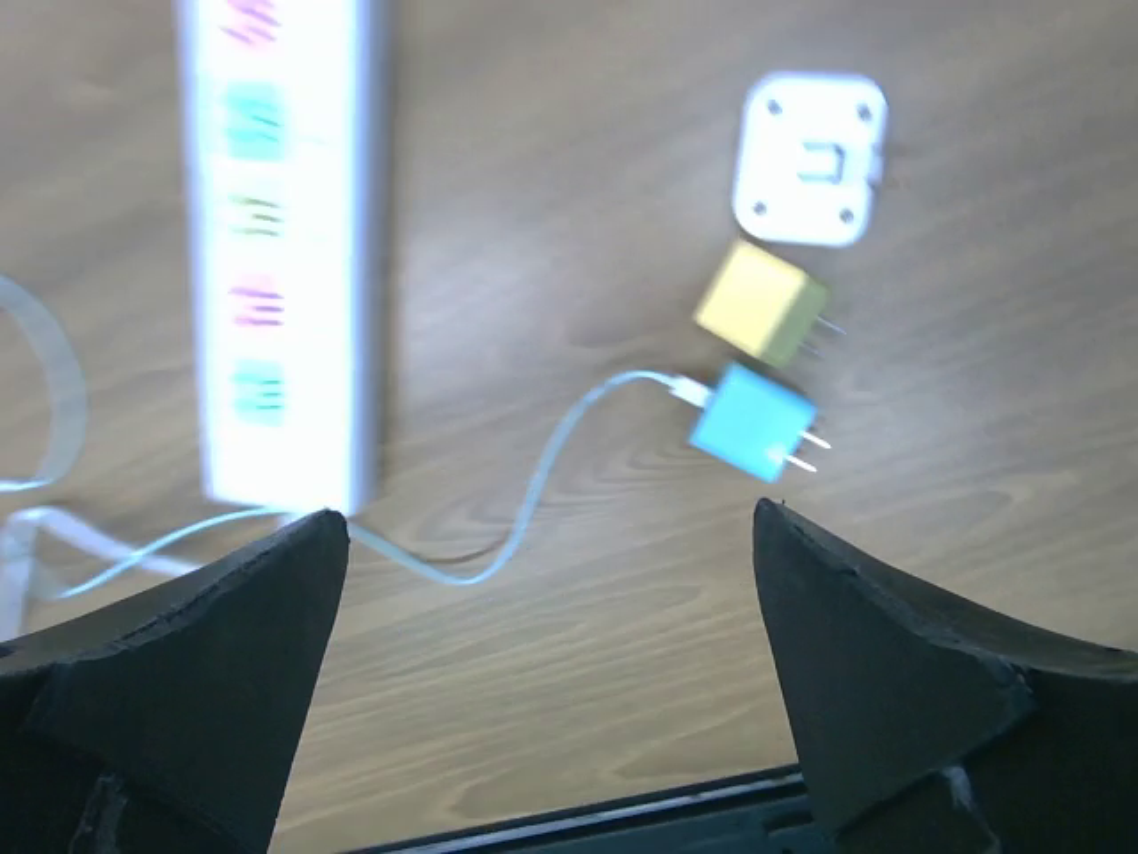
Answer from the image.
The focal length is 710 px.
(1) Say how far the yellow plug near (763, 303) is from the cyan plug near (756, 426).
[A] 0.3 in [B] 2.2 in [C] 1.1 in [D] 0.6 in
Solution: B
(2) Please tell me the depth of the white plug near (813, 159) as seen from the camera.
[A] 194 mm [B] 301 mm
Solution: B
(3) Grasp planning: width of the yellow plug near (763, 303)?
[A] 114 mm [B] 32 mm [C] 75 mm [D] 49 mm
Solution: D
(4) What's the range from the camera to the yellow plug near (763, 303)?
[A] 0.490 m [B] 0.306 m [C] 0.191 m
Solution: B
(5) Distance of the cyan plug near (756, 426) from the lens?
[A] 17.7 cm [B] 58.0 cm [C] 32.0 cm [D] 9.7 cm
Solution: C
